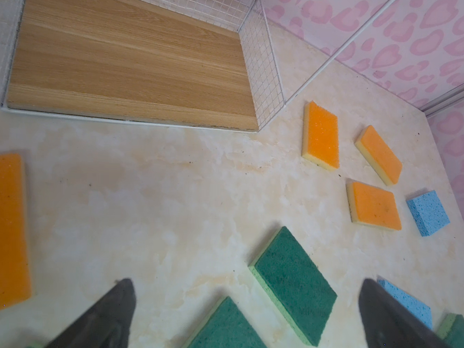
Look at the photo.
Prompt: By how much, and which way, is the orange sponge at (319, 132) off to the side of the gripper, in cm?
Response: right: 14.4cm

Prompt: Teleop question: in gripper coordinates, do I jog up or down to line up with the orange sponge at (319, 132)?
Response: down

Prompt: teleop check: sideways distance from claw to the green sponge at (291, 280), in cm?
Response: right: 6.2cm

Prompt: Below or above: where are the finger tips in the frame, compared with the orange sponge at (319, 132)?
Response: below

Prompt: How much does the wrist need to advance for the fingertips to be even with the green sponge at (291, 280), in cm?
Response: about 13.5cm

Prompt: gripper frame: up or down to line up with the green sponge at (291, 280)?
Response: down

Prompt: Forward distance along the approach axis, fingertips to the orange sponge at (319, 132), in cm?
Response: about 34.1cm

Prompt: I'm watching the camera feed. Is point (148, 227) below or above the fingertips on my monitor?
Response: above

